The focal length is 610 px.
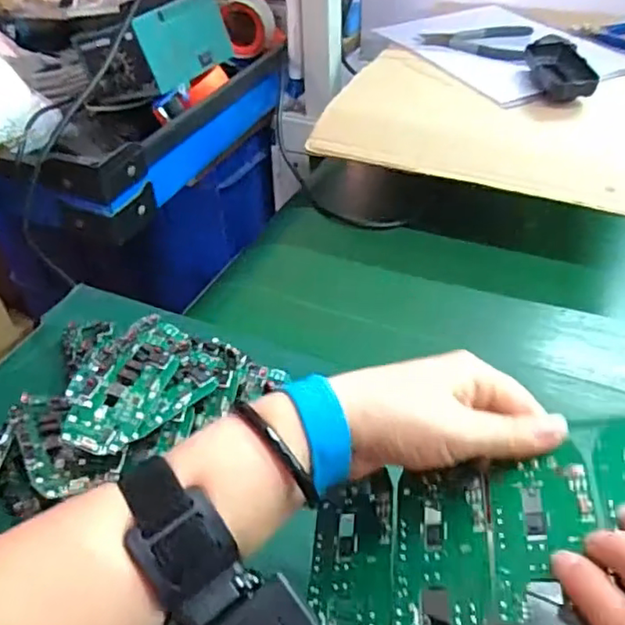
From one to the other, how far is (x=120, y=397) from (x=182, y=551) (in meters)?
0.189

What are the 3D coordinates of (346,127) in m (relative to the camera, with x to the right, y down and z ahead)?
(0.036, -0.196, 0.646)

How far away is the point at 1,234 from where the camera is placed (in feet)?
2.201

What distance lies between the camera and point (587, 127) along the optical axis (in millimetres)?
604

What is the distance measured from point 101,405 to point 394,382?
8.45 inches

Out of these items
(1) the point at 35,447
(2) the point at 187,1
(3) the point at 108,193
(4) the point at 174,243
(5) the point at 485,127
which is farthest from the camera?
(4) the point at 174,243

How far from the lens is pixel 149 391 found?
418 millimetres

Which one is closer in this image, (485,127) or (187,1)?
(485,127)

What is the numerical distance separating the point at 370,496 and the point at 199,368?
0.581ft

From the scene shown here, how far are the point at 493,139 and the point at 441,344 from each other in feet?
0.714

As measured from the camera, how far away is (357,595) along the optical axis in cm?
29.7

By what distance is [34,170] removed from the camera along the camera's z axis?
0.571 meters

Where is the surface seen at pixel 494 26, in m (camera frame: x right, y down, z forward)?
(0.230, -0.361, 0.767)

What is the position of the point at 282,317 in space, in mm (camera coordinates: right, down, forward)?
(-31, 5, 630)

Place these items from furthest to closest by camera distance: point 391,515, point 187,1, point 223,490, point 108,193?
point 187,1 > point 108,193 > point 391,515 > point 223,490

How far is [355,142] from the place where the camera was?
2.102ft

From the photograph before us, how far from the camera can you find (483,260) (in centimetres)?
64.6

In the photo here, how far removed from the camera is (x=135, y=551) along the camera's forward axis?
240 mm

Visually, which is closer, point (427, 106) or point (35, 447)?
point (35, 447)

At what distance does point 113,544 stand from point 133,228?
45.4 centimetres

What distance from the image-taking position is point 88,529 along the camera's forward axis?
9.49 inches

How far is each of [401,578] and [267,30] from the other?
2.547ft

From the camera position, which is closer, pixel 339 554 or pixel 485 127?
pixel 339 554
